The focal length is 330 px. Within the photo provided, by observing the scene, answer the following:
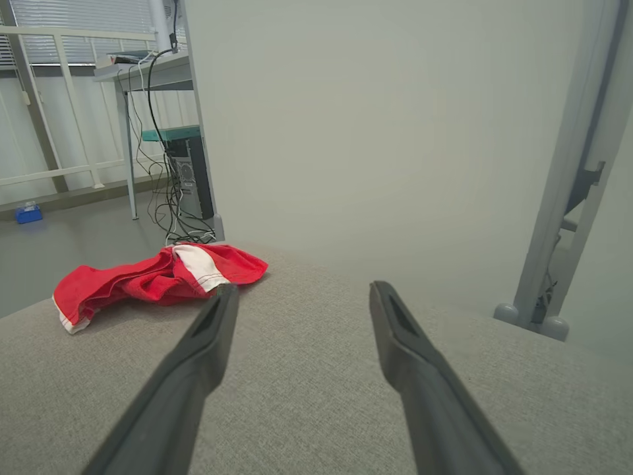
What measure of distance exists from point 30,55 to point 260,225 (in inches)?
73.81

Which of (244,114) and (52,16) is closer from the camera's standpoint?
(244,114)

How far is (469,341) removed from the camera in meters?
0.311

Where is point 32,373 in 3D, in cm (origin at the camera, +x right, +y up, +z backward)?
(-26.6, -12.7, -27.6)

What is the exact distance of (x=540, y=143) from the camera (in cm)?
50.3

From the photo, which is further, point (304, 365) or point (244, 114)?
point (244, 114)

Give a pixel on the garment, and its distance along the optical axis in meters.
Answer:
(141,281), 0.329 meters

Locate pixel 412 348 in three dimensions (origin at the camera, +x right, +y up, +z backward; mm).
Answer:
(23, -26, -77)

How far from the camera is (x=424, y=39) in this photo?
1.857ft

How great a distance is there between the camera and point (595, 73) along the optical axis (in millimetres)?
446

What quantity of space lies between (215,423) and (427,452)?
0.204m

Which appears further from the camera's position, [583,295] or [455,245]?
[455,245]

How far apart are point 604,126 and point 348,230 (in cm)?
47.5

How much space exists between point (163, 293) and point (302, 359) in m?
0.163

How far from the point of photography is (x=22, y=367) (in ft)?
0.930

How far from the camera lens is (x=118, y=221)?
169.7cm

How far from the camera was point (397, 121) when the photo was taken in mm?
636

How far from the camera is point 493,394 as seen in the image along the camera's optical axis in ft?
0.798
